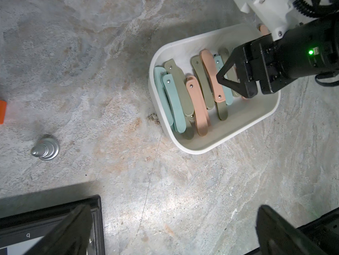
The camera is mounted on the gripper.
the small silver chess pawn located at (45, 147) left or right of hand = left
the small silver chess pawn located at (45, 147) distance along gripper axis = 11.2 cm
